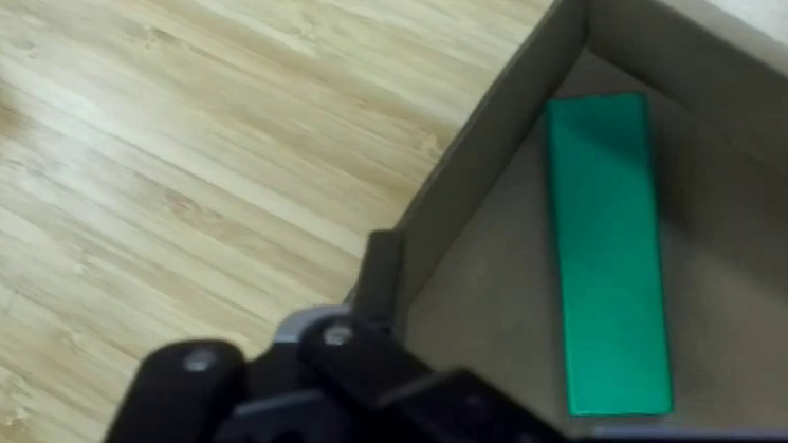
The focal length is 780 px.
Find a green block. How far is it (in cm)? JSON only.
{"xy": [601, 180], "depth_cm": 22.2}
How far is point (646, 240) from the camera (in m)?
0.219
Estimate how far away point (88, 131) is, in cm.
27.0
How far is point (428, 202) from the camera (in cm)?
19.1
